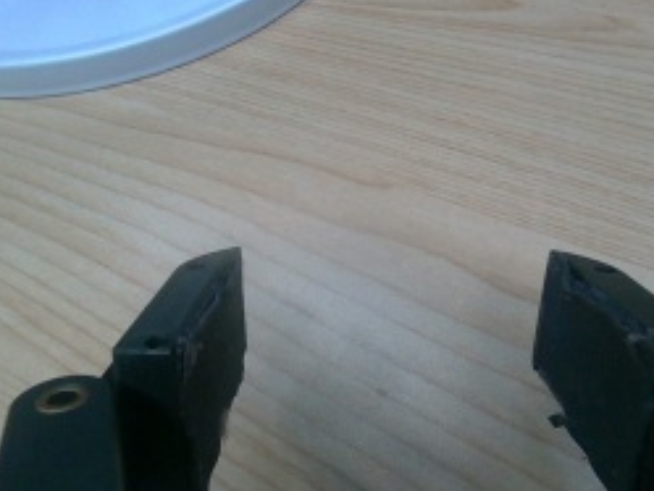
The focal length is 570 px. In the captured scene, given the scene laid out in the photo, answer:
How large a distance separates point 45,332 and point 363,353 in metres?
0.077

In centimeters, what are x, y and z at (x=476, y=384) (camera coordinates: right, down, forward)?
(3.1, 2.9, 11.7)

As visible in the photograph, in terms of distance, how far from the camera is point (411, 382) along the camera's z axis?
0.119 m

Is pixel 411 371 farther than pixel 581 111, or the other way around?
pixel 581 111

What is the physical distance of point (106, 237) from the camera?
6.04 inches

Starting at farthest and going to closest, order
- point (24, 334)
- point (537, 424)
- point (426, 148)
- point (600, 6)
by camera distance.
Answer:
point (600, 6), point (426, 148), point (24, 334), point (537, 424)

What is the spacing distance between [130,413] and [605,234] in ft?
0.376

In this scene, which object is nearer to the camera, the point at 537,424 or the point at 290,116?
the point at 537,424

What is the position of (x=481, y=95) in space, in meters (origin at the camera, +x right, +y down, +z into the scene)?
(0.046, -0.045, 0.171)

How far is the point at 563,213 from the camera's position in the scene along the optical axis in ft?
0.463

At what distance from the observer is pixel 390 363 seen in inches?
4.79

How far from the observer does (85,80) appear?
19.4cm

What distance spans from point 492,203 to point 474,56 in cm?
6.2

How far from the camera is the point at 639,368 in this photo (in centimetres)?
6.7

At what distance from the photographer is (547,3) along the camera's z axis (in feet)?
0.644

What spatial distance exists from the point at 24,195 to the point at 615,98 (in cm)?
17.3

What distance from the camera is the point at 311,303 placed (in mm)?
133

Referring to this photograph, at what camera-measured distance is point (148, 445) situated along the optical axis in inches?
2.87

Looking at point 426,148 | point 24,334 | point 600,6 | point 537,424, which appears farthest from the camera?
point 600,6

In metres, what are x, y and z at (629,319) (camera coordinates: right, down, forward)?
(0.038, 0.009, 0.071)

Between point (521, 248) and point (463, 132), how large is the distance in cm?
4.3

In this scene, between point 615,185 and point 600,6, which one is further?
point 600,6

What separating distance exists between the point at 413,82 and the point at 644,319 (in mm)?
125
